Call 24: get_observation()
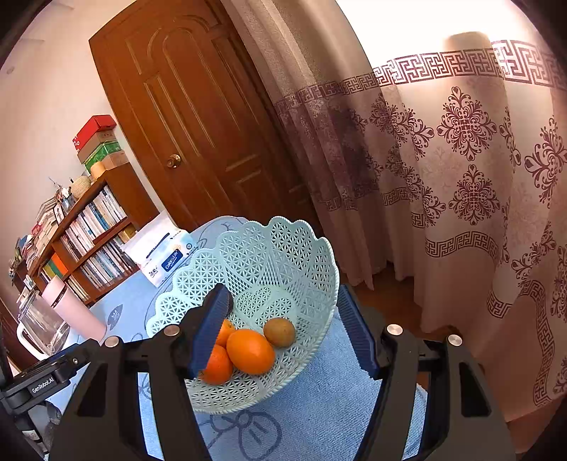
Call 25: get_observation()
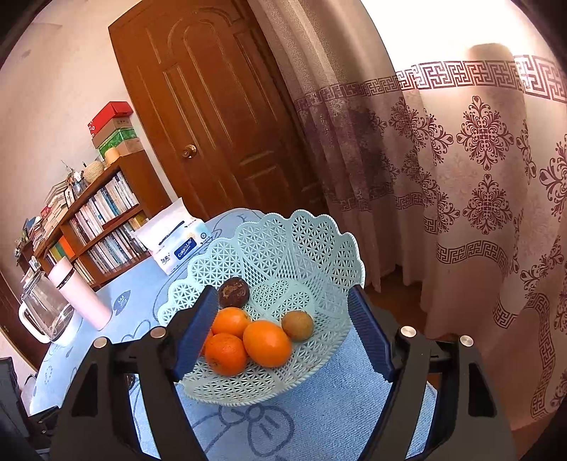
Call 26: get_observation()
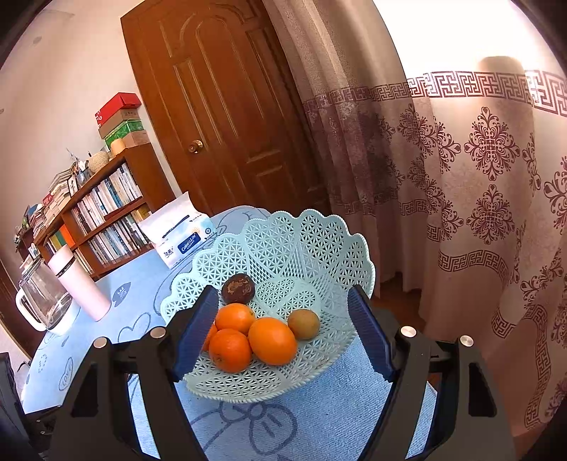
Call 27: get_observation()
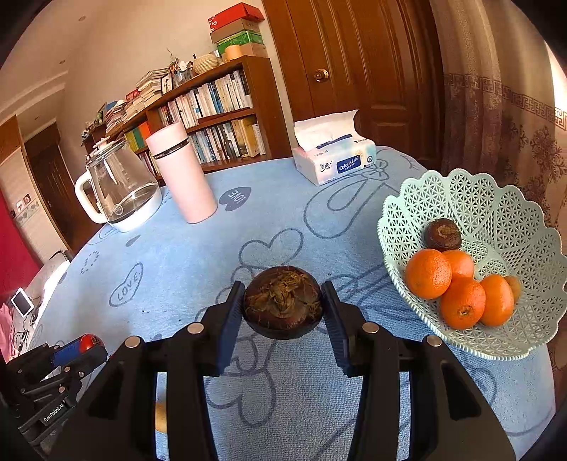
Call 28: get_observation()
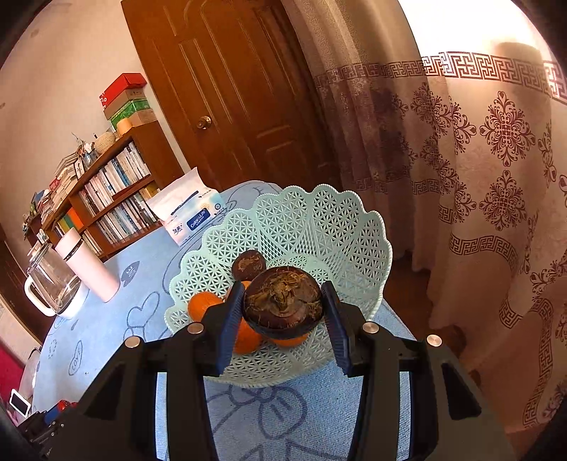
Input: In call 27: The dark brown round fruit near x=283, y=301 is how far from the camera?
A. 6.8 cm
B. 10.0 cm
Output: B.
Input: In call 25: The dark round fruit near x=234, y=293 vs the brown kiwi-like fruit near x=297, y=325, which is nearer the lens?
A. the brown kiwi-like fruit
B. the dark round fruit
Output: A.
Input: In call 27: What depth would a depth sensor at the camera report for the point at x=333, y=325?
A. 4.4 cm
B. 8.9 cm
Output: B.
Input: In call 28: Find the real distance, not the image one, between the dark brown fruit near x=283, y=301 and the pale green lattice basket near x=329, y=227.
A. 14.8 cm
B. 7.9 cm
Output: A.
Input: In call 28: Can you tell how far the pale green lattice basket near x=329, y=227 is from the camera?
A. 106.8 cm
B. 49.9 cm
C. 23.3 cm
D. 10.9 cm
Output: C.
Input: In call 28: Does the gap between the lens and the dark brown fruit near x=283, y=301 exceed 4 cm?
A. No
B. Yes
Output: B.
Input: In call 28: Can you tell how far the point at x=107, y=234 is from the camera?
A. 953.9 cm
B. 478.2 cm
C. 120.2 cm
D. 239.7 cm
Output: C.
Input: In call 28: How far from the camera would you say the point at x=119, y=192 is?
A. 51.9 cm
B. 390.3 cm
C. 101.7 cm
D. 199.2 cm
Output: C.
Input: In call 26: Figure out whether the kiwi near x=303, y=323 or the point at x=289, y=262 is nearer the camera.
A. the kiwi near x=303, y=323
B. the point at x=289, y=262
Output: A.
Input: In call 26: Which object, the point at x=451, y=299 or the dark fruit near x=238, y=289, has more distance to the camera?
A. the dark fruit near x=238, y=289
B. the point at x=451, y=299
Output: B.
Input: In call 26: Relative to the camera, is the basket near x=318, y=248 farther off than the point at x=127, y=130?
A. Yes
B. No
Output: B.
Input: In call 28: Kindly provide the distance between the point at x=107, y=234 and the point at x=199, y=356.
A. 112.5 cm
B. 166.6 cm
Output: B.
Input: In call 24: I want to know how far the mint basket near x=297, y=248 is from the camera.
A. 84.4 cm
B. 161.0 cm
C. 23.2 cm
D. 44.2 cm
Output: C.
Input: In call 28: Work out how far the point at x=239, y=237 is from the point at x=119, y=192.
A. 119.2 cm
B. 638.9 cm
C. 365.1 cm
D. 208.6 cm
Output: A.
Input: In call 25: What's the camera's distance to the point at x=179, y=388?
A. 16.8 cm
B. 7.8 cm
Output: A.
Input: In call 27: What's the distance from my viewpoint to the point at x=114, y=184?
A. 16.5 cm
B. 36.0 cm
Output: B.
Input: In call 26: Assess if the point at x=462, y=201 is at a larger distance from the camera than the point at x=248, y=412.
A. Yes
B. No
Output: A.
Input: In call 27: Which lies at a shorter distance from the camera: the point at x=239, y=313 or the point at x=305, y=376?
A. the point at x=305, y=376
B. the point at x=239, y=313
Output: B.
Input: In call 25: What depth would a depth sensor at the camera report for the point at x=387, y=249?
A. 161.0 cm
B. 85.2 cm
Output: B.
